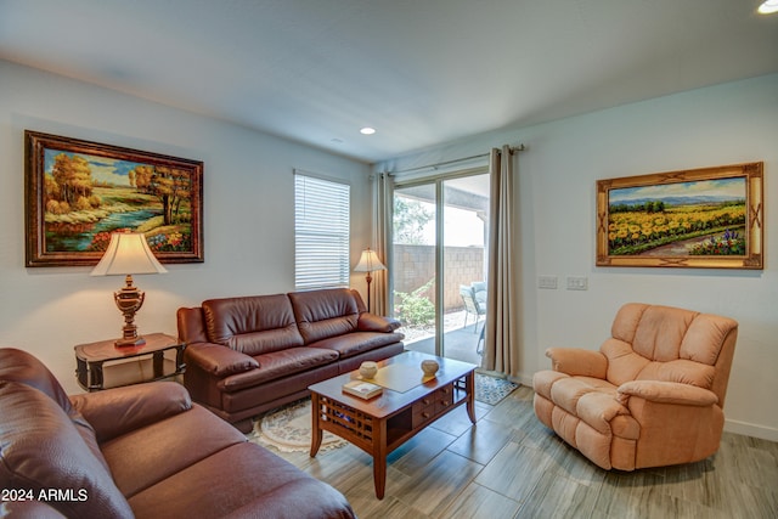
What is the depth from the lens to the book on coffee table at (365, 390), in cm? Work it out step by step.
Edge pixels: (344, 384), (381, 395)
True size across the view ≈ 25.3 cm
Size in pixels = √((381 − 344)² + (395 − 384)²) = 39 px
Focal length ≈ 350 px
Depth = focal length × true size ÷ size in pixels = 350 × 25.3 ÷ 39 = 227.1 cm
